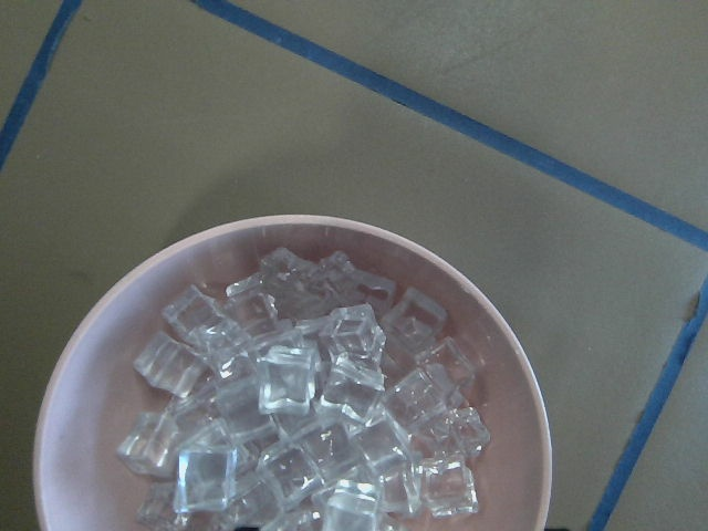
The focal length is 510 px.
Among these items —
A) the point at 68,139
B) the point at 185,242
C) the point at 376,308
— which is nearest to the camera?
the point at 185,242

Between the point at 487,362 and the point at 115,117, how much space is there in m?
0.240

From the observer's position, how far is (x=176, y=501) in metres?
0.236

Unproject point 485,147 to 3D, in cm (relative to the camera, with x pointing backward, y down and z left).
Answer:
(-29.5, -6.7, -7.5)

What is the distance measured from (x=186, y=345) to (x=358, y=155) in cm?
14.0

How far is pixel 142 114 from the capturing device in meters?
0.289

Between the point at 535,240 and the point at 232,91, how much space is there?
0.194m

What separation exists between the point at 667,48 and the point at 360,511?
0.307 m

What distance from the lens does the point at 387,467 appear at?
0.792 ft

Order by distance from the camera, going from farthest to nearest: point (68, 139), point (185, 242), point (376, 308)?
point (68, 139) > point (376, 308) > point (185, 242)

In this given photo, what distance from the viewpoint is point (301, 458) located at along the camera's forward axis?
23.6cm

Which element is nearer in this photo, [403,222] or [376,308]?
[376,308]

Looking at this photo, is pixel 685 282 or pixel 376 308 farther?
pixel 685 282

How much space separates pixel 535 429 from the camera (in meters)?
0.207

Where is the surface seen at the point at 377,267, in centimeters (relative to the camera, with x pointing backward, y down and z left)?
(-24.1, 0.2, -1.1)

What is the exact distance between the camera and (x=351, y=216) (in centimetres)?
29.4

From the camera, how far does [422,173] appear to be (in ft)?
0.966

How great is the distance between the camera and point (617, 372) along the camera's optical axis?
0.300 m

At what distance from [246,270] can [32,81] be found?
17.1 cm

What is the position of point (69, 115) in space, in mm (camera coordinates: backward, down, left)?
(-288, -84, 162)

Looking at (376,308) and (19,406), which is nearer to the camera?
(376,308)

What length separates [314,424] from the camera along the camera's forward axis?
236mm

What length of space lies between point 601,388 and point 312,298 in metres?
0.182
